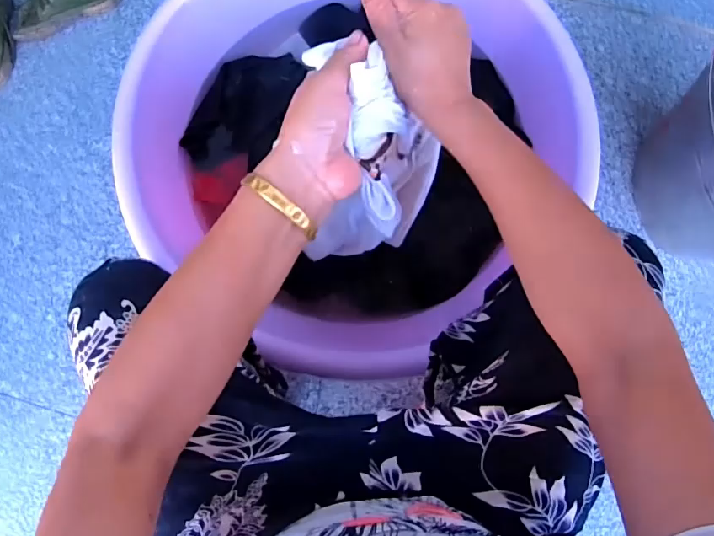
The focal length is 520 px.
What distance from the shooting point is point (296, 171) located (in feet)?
1.010

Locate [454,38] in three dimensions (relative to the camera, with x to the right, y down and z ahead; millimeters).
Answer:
(74, -159, 337)

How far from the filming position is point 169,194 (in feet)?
1.923

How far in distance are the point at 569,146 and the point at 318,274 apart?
0.333 m

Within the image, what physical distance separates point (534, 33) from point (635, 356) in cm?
43.7

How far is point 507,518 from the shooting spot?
1.227 feet

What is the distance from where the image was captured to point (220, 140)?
2.186 ft

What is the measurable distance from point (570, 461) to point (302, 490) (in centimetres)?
21.7

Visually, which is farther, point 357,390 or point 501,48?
point 357,390

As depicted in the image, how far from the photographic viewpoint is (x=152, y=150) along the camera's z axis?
0.563m

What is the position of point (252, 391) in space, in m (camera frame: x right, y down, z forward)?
(-0.076, 0.095, 0.379)

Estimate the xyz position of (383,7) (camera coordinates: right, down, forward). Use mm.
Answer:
(23, -181, 330)

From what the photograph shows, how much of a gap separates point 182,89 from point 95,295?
390 mm

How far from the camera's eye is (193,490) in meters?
0.349

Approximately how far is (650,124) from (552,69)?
1.036ft

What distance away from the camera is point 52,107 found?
0.727 m

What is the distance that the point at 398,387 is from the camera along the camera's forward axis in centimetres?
71.5

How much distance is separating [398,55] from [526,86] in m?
0.361

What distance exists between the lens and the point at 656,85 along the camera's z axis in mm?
748
